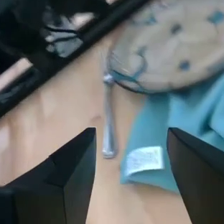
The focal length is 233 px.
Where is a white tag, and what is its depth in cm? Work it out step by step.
Position in the image: (142, 157)
Edges: (141, 148), (145, 170)
Span in the image = sqrt((145 - 141)**2 + (170 - 148)**2) = 22 px
Real span ~ 2.2 cm
Distance = focal length * real span / span in the image = 233 * 2.2 / 22 = 23.3 cm
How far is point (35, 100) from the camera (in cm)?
46.0
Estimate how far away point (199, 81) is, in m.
0.261
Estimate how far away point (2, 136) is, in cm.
44.7
